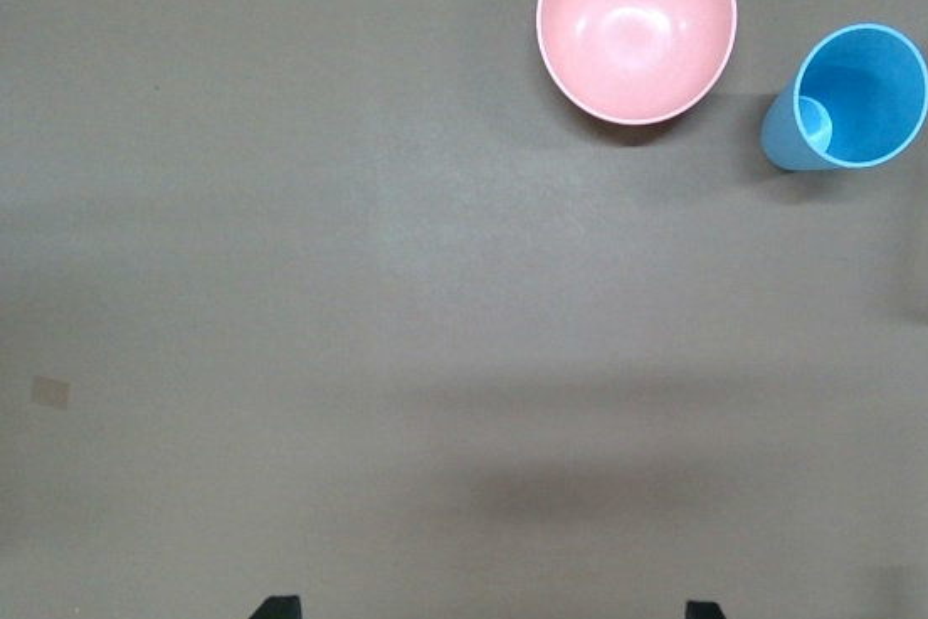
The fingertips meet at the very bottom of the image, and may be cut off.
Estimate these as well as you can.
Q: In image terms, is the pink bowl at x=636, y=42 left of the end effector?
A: No
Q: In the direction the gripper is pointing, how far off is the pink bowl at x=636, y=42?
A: 34.4 cm from the fingertips.
